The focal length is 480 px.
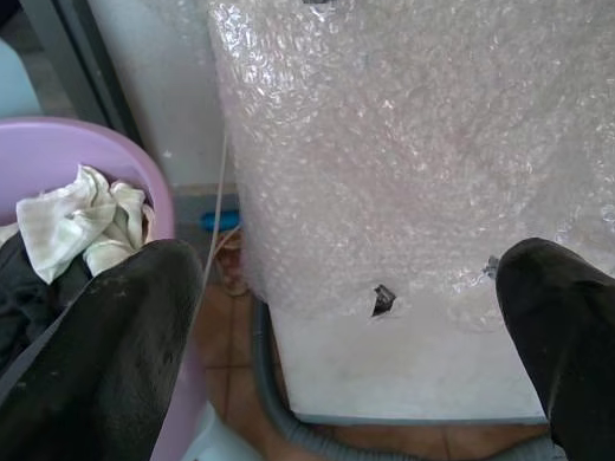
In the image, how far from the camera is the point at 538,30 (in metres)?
0.235

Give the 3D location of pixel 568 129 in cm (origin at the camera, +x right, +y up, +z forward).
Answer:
(14.3, 5.6, 26.0)

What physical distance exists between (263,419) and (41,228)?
55.4 centimetres

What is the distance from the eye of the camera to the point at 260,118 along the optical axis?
0.981ft

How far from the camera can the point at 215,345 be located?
92.7 cm

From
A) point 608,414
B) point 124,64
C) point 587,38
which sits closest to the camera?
point 608,414

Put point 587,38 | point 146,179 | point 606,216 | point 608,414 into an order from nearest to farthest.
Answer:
1. point 608,414
2. point 587,38
3. point 606,216
4. point 146,179

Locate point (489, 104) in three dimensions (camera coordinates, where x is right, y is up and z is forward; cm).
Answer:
(9.9, 6.9, 26.0)

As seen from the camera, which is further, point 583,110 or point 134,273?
point 583,110

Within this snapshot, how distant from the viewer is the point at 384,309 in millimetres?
383

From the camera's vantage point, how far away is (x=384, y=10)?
0.240 meters

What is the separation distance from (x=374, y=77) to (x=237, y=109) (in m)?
0.090

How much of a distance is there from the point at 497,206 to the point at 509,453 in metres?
0.643

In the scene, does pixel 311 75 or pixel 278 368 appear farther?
pixel 278 368

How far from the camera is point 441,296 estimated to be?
35.2 cm

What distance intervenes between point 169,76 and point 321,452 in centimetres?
71.4

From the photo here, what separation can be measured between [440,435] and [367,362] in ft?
1.045

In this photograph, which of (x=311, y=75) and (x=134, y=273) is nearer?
(x=134, y=273)

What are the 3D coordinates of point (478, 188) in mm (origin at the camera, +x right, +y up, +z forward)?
(104, 25, 290)

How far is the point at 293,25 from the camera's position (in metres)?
0.255

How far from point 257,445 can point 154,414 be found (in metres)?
0.815

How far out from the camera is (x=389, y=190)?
30.7cm

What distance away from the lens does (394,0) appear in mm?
236
